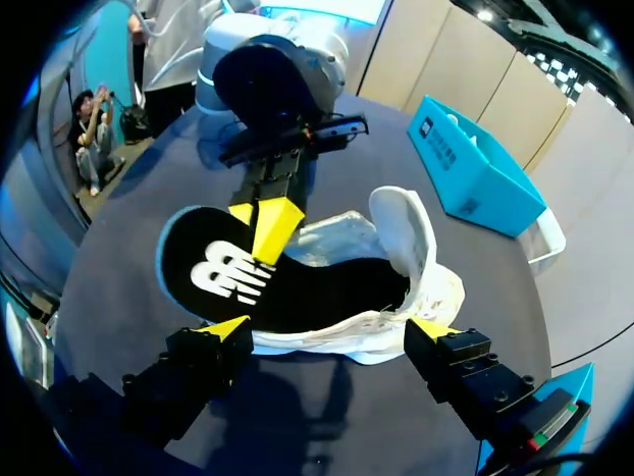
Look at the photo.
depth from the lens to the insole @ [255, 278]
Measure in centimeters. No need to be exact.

12 centimetres.

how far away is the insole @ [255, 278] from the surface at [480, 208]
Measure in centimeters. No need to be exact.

44 centimetres.

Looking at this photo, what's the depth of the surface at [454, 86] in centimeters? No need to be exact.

141 centimetres.

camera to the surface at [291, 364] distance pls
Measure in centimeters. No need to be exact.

19 centimetres.

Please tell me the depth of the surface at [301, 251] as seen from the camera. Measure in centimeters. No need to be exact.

18 centimetres.

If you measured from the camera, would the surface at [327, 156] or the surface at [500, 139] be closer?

The surface at [327, 156].

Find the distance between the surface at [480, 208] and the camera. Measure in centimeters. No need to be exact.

34 centimetres.

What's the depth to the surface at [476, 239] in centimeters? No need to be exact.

36 centimetres.

